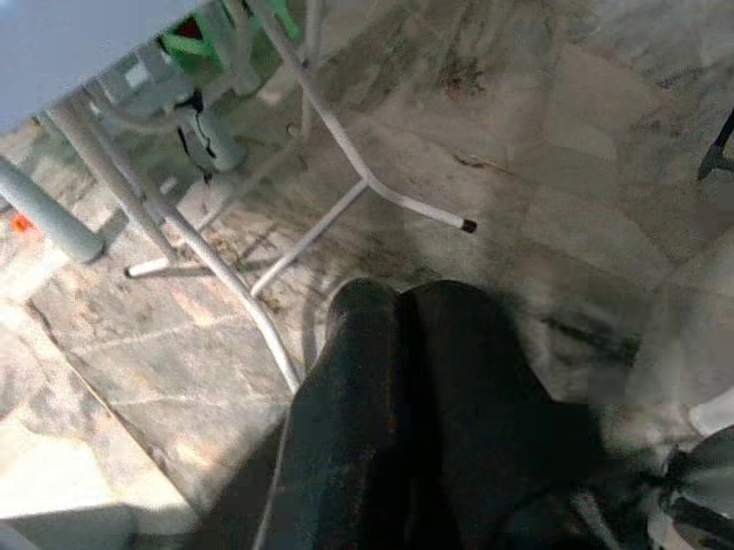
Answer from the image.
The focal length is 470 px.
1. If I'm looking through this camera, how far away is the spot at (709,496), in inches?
14.8 inches
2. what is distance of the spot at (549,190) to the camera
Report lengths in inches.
38.1 inches
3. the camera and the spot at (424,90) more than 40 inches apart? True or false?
true
